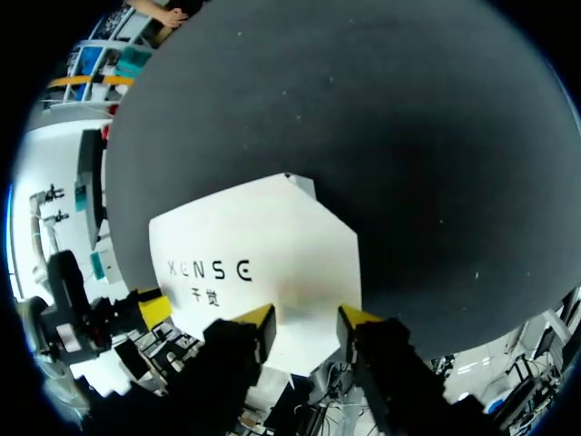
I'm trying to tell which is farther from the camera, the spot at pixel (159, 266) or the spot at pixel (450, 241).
spot at pixel (159, 266)
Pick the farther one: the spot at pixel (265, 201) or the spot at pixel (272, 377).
spot at pixel (272, 377)
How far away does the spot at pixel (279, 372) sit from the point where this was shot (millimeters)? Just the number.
1358
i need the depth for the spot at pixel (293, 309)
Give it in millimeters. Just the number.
119
